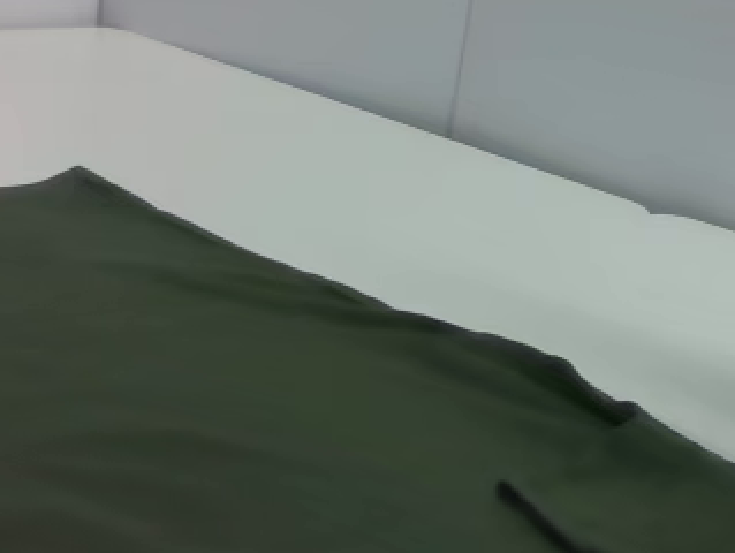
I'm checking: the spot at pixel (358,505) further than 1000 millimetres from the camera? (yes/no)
no
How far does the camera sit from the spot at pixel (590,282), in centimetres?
Approximately 82.9 centimetres.
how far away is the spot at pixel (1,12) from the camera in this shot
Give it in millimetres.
The camera is 1230 millimetres from the spot at pixel (1,12).
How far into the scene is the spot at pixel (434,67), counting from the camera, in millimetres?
Roughly 1117 millimetres.
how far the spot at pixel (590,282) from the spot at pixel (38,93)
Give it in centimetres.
Approximately 46.1 centimetres.
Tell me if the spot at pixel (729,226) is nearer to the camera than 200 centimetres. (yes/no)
yes
